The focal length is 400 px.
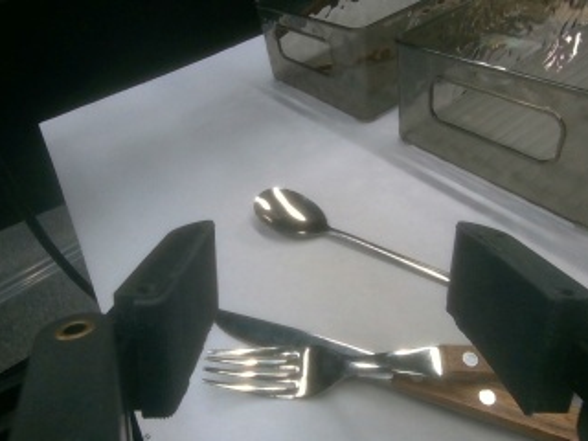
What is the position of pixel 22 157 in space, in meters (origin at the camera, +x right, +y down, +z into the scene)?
(-0.805, -0.188, 1.185)

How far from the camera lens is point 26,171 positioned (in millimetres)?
1214

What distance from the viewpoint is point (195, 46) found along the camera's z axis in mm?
1206

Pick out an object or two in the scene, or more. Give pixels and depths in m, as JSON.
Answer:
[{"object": "fork", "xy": [293, 366], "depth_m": 0.189}]

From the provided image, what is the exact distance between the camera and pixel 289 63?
0.380 meters

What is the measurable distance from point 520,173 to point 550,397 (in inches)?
7.41

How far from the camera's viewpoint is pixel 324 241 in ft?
0.809

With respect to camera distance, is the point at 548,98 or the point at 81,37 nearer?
the point at 548,98

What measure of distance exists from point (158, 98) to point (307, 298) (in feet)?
1.055

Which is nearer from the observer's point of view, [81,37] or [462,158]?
[462,158]

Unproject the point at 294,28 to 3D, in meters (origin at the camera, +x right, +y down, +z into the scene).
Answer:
(0.001, -0.164, 0.341)

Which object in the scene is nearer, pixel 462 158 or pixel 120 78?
pixel 462 158

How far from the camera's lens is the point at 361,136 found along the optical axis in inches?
12.58

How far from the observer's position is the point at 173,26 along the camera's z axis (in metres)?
1.147

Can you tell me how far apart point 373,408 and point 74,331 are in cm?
14.2

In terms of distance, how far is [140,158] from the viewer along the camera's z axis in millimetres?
356

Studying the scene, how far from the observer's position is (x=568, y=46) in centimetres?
35.8

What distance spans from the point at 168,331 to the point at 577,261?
21.6 centimetres
